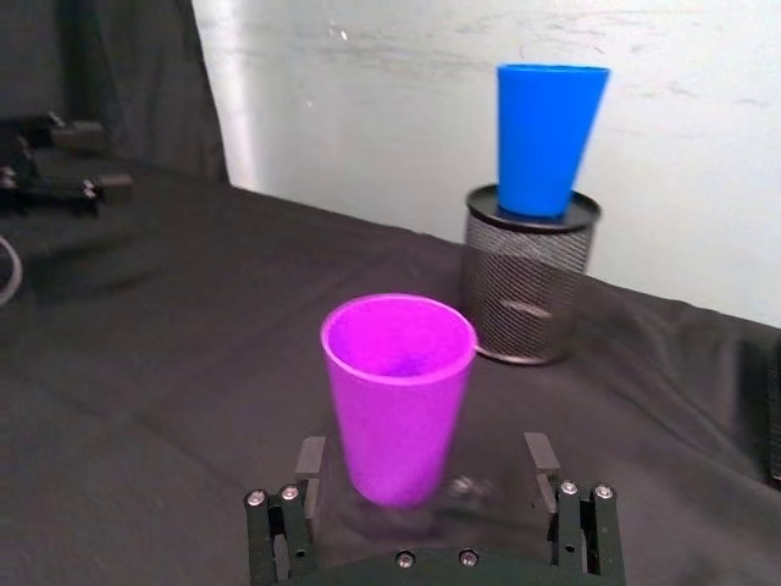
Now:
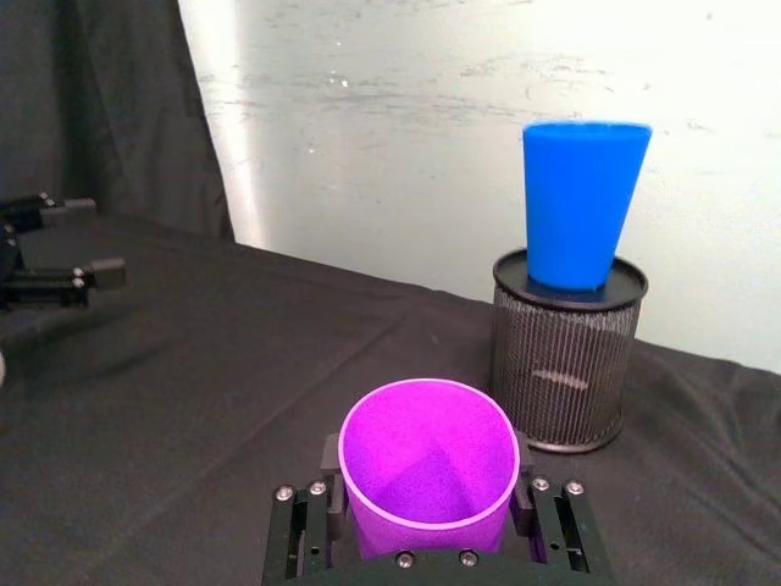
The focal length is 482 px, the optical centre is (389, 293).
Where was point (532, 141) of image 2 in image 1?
[507, 78]
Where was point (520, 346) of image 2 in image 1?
[486, 265]
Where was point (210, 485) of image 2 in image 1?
[206, 376]
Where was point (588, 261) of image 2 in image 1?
[550, 188]
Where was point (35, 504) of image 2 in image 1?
[52, 385]
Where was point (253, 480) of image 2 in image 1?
[244, 374]
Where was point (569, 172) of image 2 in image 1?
[534, 105]
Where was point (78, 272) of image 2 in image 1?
[88, 184]
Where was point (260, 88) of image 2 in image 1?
[260, 37]
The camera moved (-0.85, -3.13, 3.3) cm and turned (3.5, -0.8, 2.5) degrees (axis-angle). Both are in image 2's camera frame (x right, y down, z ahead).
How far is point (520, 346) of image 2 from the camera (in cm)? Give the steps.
In image 1: (486, 265)
Lens distortion: small
With the camera's turn undone = (486, 265) rotated by (-3.5, 0.8, -2.5) degrees = (492, 290)
Shift in y = 290 - 346 = -56 px
Pixels from centre = 290 - 293 = -3 px
Depth = (focal length * move down - pixels from centre * move ahead) / shift = (482 * (-3.13) - (-3) * 3.3) / (-56) = (-1508.66 - (-9.9)) / (-56) = -1498.76 / (-56) = 26.8 cm
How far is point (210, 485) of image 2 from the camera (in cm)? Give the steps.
In image 1: (206, 376)
Lens distortion: small
With the camera's turn undone = (206, 376) rotated by (-3.5, 0.8, -2.5) degrees = (216, 414)
Shift in y = 414 - 485 = -71 px
Pixels from centre = 414 - 293 = 121 px
Depth = (focal length * move down - pixels from centre * move ahead) / shift = (482 * (-3.13) - 121 * 3.3) / (-71) = (-1508.66 - 399.3) / (-71) = -1907.96 / (-71) = 26.9 cm
